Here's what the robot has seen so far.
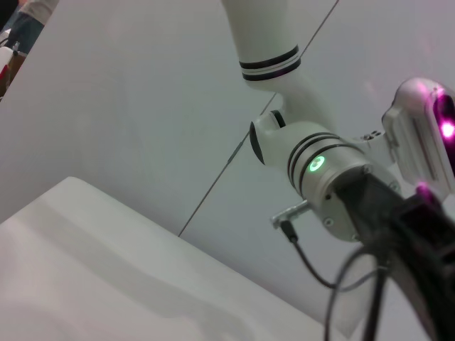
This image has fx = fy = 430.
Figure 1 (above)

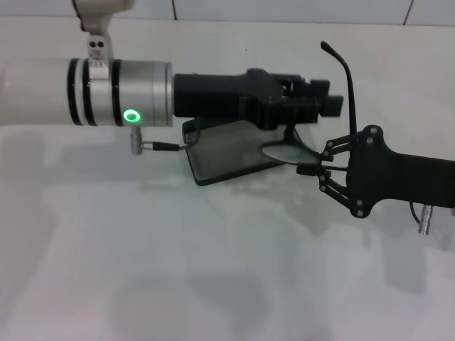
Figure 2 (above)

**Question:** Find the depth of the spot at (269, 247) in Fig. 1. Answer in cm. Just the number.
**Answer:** 81.6

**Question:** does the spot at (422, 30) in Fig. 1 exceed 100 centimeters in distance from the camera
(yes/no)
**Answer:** No

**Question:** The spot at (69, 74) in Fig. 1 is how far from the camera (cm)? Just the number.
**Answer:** 75.3

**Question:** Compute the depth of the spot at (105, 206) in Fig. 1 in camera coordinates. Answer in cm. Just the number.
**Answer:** 68.8

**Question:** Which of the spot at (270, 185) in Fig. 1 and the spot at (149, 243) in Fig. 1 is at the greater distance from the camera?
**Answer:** spot at (270, 185) in Fig. 1

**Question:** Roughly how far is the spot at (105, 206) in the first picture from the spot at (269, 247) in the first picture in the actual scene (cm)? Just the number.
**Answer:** 31.3

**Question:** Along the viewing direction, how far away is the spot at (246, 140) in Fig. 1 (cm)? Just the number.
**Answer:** 78.5

